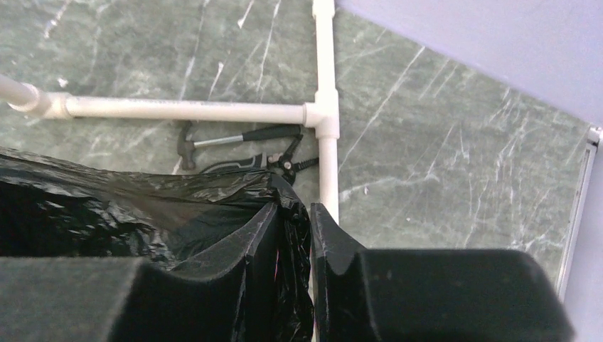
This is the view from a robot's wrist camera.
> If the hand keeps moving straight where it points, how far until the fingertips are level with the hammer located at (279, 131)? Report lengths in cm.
23.8cm
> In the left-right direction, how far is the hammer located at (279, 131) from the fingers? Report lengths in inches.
left by 1.3in
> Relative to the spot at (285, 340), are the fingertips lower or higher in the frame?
higher
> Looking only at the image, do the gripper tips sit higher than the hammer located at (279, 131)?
no
